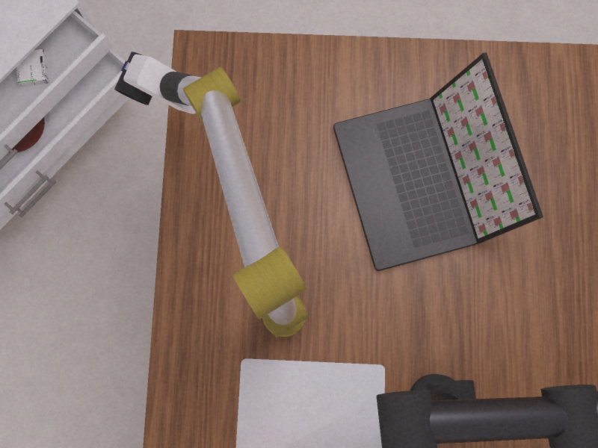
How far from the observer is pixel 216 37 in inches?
56.28

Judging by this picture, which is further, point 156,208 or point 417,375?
point 156,208

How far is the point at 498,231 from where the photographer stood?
127.4 centimetres

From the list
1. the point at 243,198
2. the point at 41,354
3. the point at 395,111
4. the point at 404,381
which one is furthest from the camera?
the point at 41,354

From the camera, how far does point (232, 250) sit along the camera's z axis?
4.419 feet

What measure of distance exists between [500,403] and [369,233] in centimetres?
44.2

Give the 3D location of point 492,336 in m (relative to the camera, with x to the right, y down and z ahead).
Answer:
(0.372, 0.217, 1.317)

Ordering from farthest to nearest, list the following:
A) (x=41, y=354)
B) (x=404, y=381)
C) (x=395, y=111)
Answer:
(x=41, y=354) > (x=395, y=111) > (x=404, y=381)

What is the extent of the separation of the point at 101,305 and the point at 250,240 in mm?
1344

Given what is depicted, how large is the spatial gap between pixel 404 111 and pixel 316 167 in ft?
0.70

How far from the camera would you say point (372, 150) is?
1373 mm

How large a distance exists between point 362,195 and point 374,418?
1.409 ft

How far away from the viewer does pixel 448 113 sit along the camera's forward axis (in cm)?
134.4

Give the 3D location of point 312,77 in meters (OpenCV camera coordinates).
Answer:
(0.027, -0.304, 1.414)

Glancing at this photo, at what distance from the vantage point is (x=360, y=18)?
2237 mm

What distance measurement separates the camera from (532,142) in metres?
1.39

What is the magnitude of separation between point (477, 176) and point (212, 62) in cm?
58.6

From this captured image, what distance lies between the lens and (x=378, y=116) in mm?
1386

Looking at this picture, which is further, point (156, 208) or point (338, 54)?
point (156, 208)

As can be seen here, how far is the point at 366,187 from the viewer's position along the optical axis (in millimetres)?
1359

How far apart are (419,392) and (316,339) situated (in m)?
0.35

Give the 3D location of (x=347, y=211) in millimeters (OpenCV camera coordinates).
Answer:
(98, -25, 1362)
